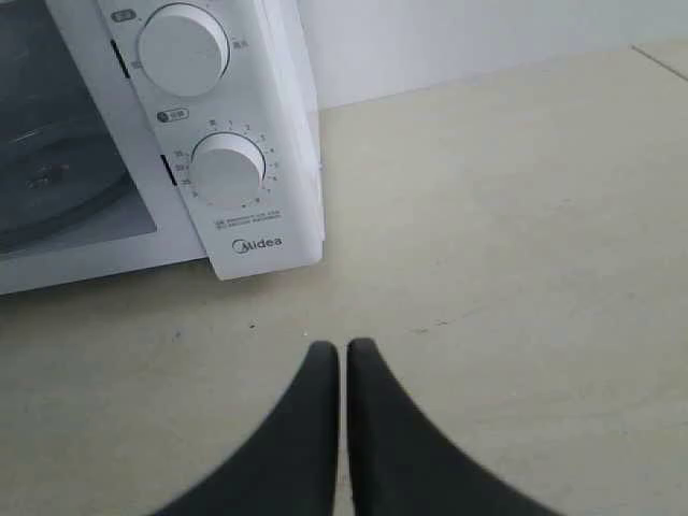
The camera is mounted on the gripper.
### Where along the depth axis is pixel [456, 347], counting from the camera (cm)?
About 32.7 cm

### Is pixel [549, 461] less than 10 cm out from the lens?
No

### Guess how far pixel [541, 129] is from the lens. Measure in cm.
About 51.5 cm

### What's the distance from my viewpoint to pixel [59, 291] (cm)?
About 45.2 cm

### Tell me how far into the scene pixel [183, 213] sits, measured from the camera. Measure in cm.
About 35.7 cm

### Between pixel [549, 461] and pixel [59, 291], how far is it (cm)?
About 39.5 cm

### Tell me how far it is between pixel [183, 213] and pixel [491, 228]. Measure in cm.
About 23.0 cm

